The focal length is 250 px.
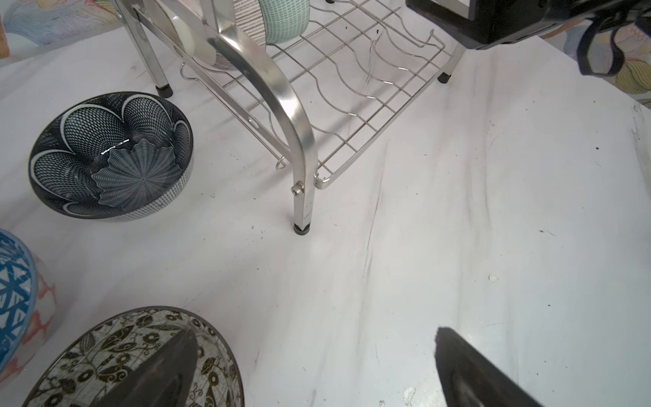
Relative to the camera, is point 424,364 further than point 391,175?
No

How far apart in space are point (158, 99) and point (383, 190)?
0.238 m

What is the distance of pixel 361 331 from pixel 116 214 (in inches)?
8.38

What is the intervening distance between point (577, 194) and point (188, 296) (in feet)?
1.509

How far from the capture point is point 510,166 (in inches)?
12.84

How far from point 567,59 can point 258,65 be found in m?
0.589

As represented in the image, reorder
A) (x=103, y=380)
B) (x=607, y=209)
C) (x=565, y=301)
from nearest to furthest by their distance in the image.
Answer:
(x=103, y=380)
(x=565, y=301)
(x=607, y=209)

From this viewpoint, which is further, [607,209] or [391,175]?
[607,209]

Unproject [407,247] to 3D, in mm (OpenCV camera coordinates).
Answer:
(84, 43, 259)

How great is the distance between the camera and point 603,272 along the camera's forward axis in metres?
0.283

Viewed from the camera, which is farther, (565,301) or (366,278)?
(565,301)

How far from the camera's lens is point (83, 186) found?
20.5 centimetres

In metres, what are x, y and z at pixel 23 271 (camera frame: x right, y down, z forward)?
(-0.197, 0.042, 0.154)

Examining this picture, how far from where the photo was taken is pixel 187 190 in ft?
0.816

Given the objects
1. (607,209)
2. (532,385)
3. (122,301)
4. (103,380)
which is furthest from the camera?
(607,209)

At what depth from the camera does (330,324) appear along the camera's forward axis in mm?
218

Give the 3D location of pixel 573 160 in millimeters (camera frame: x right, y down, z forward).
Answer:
(337, -54, 347)

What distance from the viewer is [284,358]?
0.665ft

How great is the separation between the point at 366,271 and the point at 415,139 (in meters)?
0.177

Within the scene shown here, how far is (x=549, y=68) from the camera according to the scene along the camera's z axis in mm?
429

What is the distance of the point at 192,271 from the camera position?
219 millimetres

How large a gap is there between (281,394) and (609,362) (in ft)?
1.003

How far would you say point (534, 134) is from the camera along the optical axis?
0.357 m
